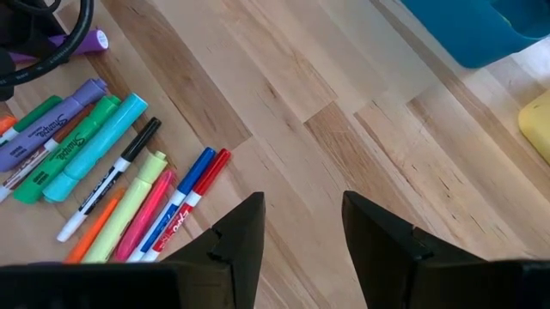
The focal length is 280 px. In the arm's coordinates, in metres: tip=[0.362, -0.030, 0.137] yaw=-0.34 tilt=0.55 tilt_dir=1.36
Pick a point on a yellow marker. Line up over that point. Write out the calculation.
Yellow marker: at (100, 251)
Where the gripper would land: (302, 204)
Offset right in the image: about -0.176 m
Offset up in the image: about -0.041 m
Image right, in the arm's axes = (cos(yaw), sin(yaw)) = (cos(-0.34), sin(-0.34)) = (0.943, -0.333)
Image up, in the arm's axes = (-sin(yaw), cos(yaw)) = (0.333, 0.943)
Move = offset right * image right + offset up * image up = -0.176 * (0.943, -0.333) + (-0.041) * (0.333, 0.943) = (-0.180, 0.020) m
Goal = tip + move = (0.362, -0.030) + (-0.180, 0.020) = (0.182, -0.010) m
Distance to move = sqrt((-0.180)^2 + 0.020^2) = 0.181 m
Lined up before the move (within 0.02 m)? 0.181 >= 0.02, so no
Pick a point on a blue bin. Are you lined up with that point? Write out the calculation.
Blue bin: at (484, 29)
Where the gripper would land: (302, 204)
Offset right in the image: about 0.151 m
Offset up in the image: about 0.143 m
Image right, in the arm's axes = (cos(yaw), sin(yaw)) = (cos(-0.34), sin(-0.34)) = (0.943, -0.333)
Image up, in the arm's axes = (-sin(yaw), cos(yaw)) = (0.333, 0.943)
Move = offset right * image right + offset up * image up = 0.151 * (0.943, -0.333) + 0.143 * (0.333, 0.943) = (0.190, 0.085) m
Goal = tip + move = (0.362, -0.030) + (0.190, 0.085) = (0.552, 0.055) m
Distance to move = sqrt(0.190^2 + 0.085^2) = 0.208 m
Lined up (within 0.02 m)? 0.208 >= 0.02, so no
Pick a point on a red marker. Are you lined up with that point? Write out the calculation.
Red marker: at (207, 179)
Where the gripper would land: (302, 204)
Offset right in the image: about -0.086 m
Offset up in the image: about 0.022 m
Image right, in the arm's axes = (cos(yaw), sin(yaw)) = (cos(-0.34), sin(-0.34)) = (0.943, -0.333)
Image up, in the arm's axes = (-sin(yaw), cos(yaw)) = (0.333, 0.943)
Move = offset right * image right + offset up * image up = -0.086 * (0.943, -0.333) + 0.022 * (0.333, 0.943) = (-0.074, 0.049) m
Goal = tip + move = (0.362, -0.030) + (-0.074, 0.049) = (0.288, 0.019) m
Distance to move = sqrt((-0.074)^2 + 0.049^2) = 0.089 m
Lined up (within 0.02 m)? 0.089 >= 0.02, so no
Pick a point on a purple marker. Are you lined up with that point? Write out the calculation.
Purple marker: at (15, 150)
Where the gripper would land: (302, 204)
Offset right in the image: about -0.263 m
Offset up in the image: about 0.048 m
Image right, in the arm's axes = (cos(yaw), sin(yaw)) = (cos(-0.34), sin(-0.34)) = (0.943, -0.333)
Image up, in the arm's axes = (-sin(yaw), cos(yaw)) = (0.333, 0.943)
Move = offset right * image right + offset up * image up = -0.263 * (0.943, -0.333) + 0.048 * (0.333, 0.943) = (-0.232, 0.133) m
Goal = tip + move = (0.362, -0.030) + (-0.232, 0.133) = (0.130, 0.103) m
Distance to move = sqrt((-0.232)^2 + 0.133^2) = 0.267 m
Lined up (within 0.02 m)? 0.267 >= 0.02, so no
